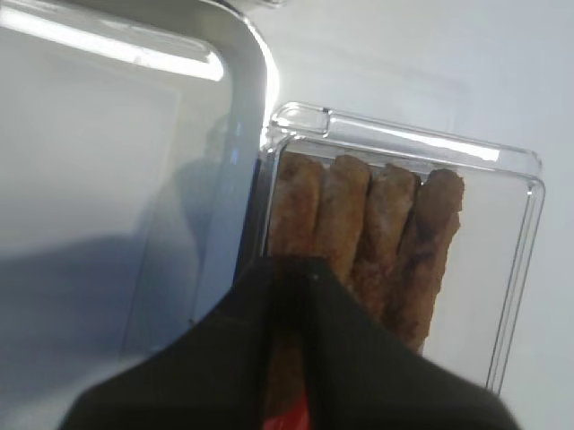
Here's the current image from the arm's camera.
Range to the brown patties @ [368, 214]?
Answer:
roughly 163 millimetres
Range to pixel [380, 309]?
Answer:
roughly 161 millimetres
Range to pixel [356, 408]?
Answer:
roughly 51 millimetres
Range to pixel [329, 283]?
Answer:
roughly 100 millimetres
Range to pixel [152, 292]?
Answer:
roughly 194 millimetres
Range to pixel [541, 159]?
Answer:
roughly 272 millimetres
